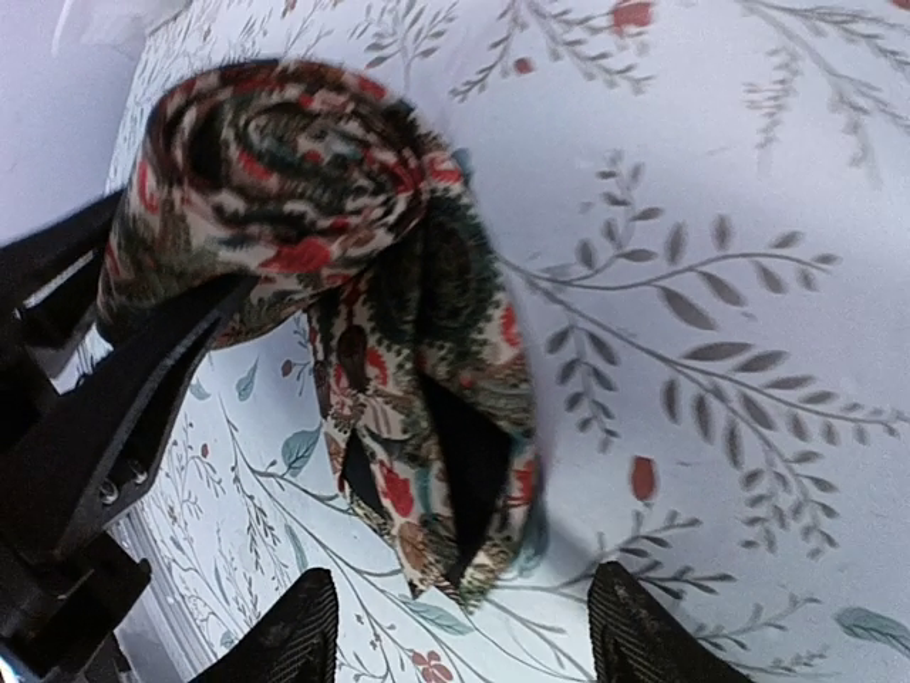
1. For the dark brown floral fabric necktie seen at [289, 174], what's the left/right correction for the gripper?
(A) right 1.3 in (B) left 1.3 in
(B)
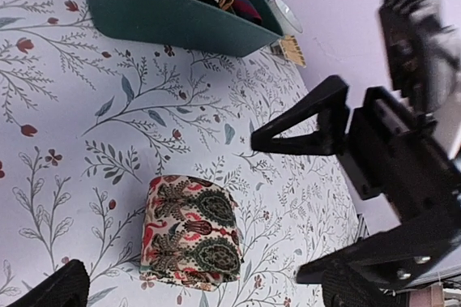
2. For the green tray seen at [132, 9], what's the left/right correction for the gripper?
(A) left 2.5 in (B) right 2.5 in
(A)
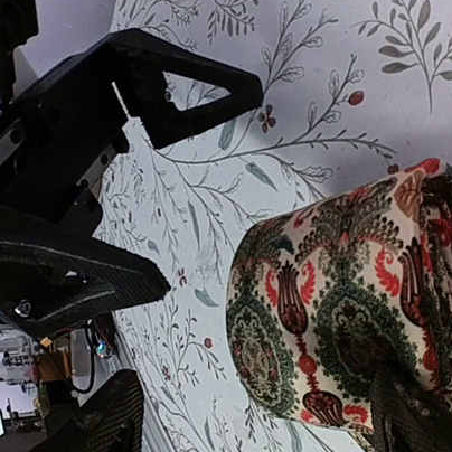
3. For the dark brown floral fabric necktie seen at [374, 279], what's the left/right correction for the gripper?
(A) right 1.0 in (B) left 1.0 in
(A)
